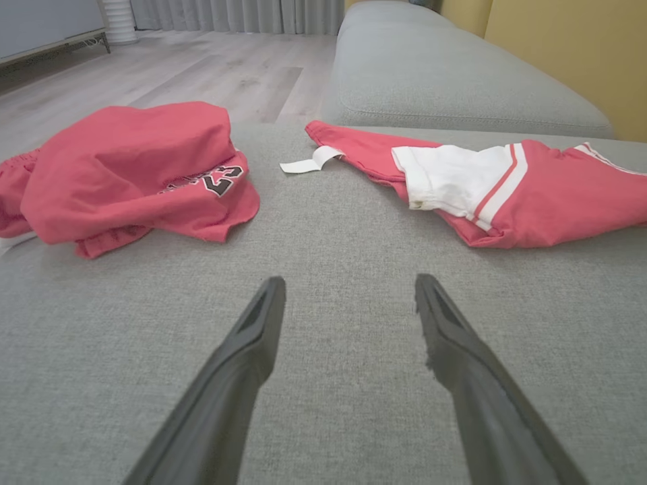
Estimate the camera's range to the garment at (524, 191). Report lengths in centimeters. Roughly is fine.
23 centimeters.

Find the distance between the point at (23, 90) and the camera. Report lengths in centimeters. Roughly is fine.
183 centimeters.

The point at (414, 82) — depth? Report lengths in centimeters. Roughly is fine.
64 centimeters.

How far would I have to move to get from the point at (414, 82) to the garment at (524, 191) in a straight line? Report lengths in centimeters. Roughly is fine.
49 centimeters.

